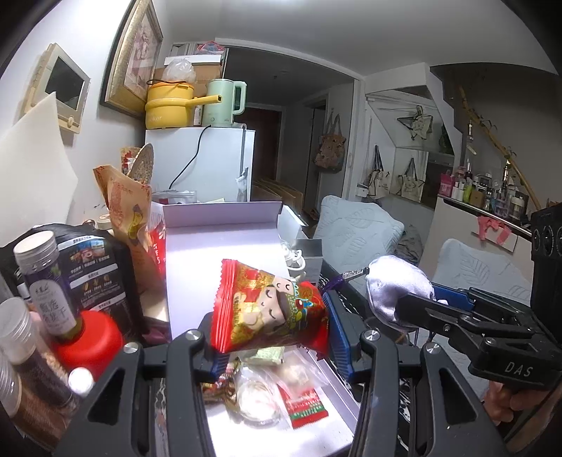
**Could you estimate how far the spot at (160, 335) is from the camera?**
320 mm.

**What distance is the spot at (359, 253) from the camera at?**
751 mm.

**Can you tell how far the spot at (348, 255) is from the camera?**
794 mm.

**In terms of depth, which comes first from the camera: the spot at (124, 289) or the spot at (246, 113)?**
The spot at (124, 289).

**Distance from camera to the spot at (451, 261): does it exceed 390 mm? (yes/no)**
Yes.

**Give me the direct distance from the spot at (250, 359) to the spot at (246, 113).**
3911 mm.

